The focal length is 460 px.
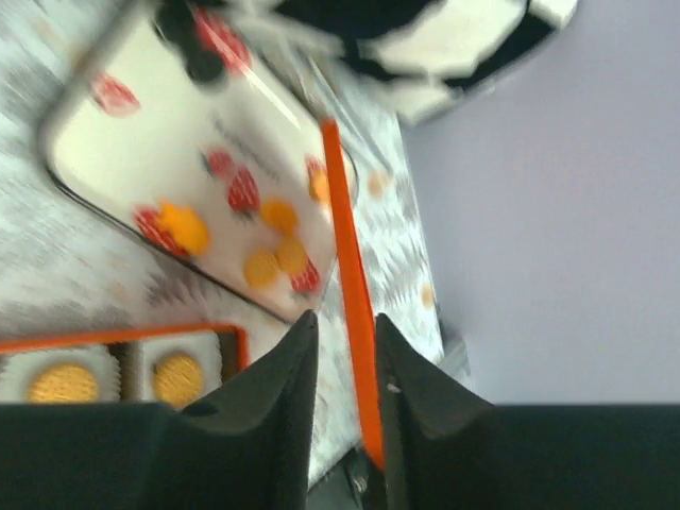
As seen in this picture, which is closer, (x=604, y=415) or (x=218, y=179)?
(x=604, y=415)

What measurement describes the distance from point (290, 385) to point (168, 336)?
1.250ft

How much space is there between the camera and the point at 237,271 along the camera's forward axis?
1.717ft

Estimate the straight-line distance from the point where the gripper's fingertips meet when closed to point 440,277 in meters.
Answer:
0.809

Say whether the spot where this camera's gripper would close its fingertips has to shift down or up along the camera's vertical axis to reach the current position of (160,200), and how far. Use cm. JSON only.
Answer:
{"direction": "up", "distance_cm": 7.5}

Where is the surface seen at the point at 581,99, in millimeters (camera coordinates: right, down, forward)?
(371, -238, 685)

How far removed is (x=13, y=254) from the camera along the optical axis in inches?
14.29

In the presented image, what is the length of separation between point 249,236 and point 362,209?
23.2 cm

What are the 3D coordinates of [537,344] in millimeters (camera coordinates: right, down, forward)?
(374, 170, 848)

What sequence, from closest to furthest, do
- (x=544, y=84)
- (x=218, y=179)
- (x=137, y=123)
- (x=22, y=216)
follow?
(x=22, y=216)
(x=137, y=123)
(x=218, y=179)
(x=544, y=84)

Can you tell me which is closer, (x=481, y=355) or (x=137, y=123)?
(x=137, y=123)

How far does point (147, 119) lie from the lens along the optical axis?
1.485 ft

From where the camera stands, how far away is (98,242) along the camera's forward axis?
0.413 m

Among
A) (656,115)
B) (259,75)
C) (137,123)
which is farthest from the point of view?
(656,115)

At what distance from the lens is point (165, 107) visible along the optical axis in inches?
18.42

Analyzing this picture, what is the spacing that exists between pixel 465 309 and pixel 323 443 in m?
0.433

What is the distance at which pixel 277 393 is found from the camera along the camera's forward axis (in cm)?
8.0

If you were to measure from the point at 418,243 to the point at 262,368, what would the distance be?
2.510 feet

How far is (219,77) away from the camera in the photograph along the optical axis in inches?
20.30

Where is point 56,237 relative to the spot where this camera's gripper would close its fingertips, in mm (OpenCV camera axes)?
(-240, -35, 239)

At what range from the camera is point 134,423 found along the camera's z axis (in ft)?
0.108

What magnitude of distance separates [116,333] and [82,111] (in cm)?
19.8

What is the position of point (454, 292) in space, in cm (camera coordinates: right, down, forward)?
(23.3, 7.7, 92.2)

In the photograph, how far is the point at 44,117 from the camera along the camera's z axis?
1.262 ft

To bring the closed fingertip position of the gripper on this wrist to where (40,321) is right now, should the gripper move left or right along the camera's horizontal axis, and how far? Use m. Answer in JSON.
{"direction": "left", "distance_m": 0.245}

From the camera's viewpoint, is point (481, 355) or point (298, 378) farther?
point (481, 355)

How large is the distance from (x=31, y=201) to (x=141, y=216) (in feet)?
0.298
